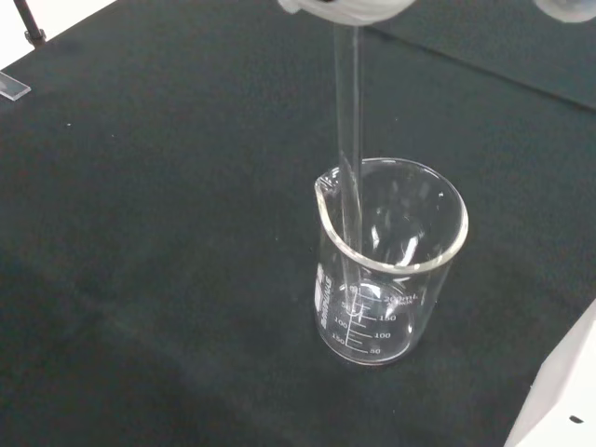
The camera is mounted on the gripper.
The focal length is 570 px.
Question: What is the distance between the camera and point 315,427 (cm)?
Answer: 30.1 cm

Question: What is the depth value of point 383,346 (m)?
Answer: 0.307 m

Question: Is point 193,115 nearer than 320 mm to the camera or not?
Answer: no

